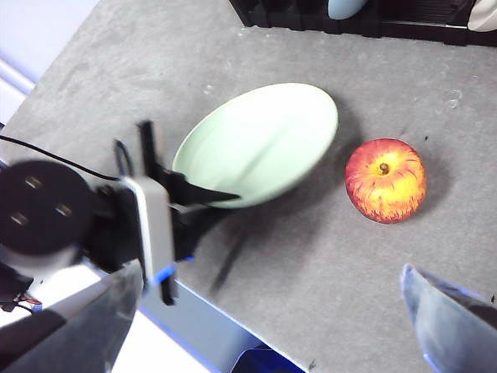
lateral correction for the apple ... Right.
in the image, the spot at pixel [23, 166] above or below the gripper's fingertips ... Above.
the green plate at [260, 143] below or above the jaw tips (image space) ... Above.
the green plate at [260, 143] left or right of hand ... Left.
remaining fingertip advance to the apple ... 18.8 cm.
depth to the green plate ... 45.0 cm.
